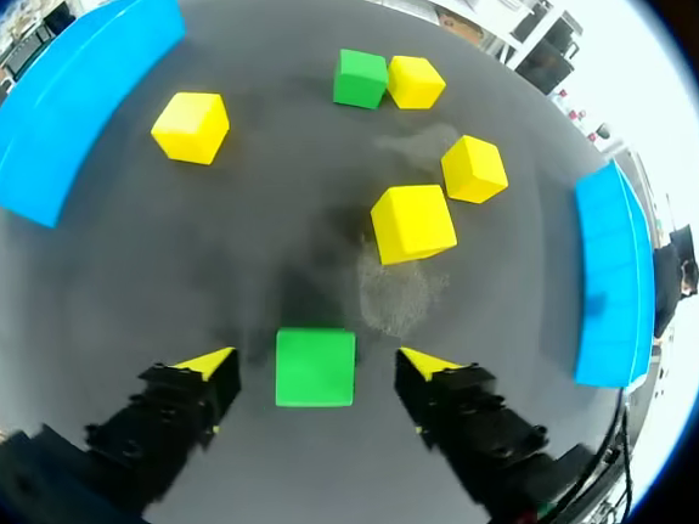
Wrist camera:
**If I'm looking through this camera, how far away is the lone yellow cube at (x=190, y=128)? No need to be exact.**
9 centimetres

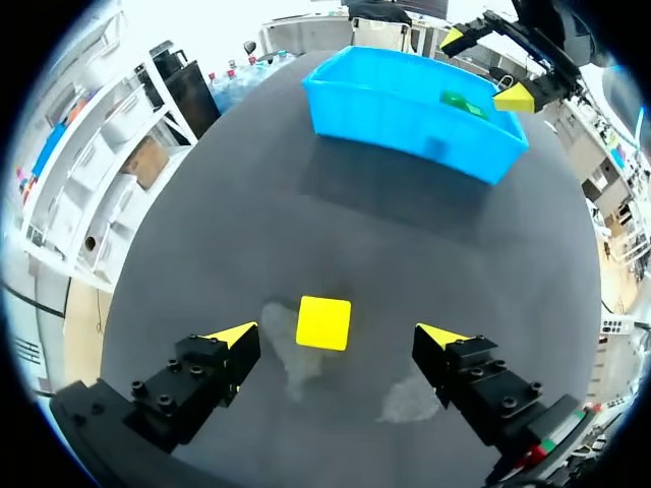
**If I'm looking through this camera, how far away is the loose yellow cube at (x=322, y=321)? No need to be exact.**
12 centimetres

